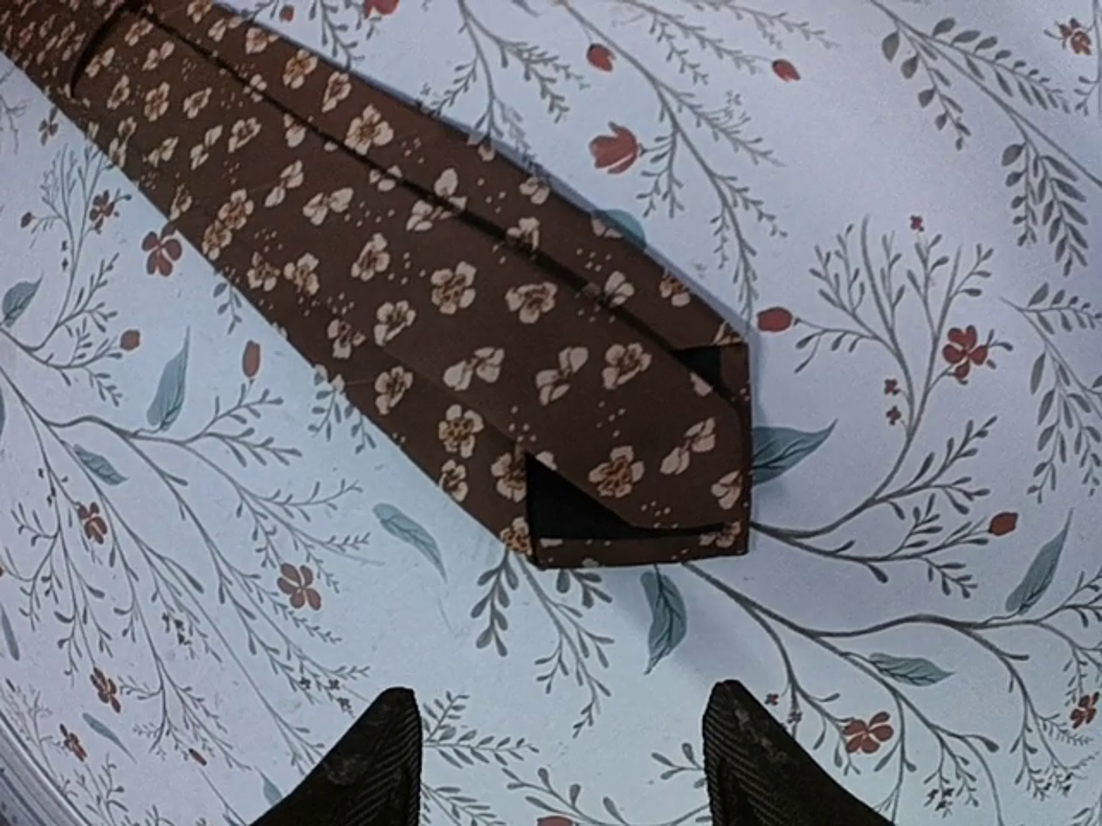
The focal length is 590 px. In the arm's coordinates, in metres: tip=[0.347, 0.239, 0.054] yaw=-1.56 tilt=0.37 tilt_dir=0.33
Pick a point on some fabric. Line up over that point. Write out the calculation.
Fabric: at (529, 357)
Where the gripper would land: (582, 610)
Error right in the picture ≈ -0.009 m
Error up in the picture ≈ 0.061 m
Picture right, in the arm's axes = (cos(yaw), sin(yaw)) = (cos(-1.56), sin(-1.56)) = (0.011, -1.000)
Picture up, in the arm's axes = (-sin(yaw), cos(yaw)) = (1.000, 0.011)
Move = error right × picture right + error up × picture up = -0.009 × (0.011, -1.000) + 0.061 × (1.000, 0.011) = (0.061, 0.010) m
New position = tip + move = (0.347, 0.239) + (0.061, 0.010) = (0.408, 0.249) m
Length of the move = √(0.061² + 0.010²) = 0.062 m
Lined up before moving (within 0.02 m)? 0.062 ≥ 0.02, so no
